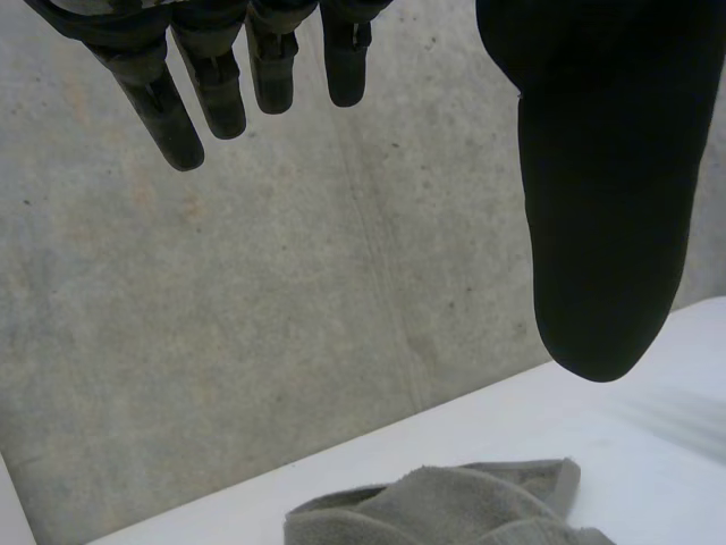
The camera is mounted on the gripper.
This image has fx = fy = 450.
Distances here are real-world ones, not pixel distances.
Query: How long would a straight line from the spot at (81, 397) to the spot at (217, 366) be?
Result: 185 mm
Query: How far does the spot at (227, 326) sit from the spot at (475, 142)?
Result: 493 mm
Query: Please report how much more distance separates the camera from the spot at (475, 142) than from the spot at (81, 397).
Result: 125 mm
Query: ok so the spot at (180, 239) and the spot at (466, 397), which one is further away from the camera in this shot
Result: The spot at (466, 397)
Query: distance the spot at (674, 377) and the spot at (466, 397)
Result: 293 mm
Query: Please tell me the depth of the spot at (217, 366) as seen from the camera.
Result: 651 mm
